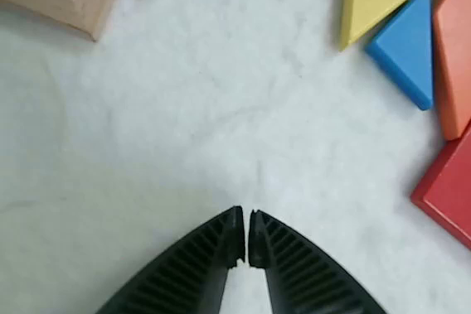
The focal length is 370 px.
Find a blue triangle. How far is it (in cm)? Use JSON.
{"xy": [400, 49], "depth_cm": 13.9}
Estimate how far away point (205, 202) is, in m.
0.130
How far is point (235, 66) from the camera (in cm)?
13.4
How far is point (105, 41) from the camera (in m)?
0.129
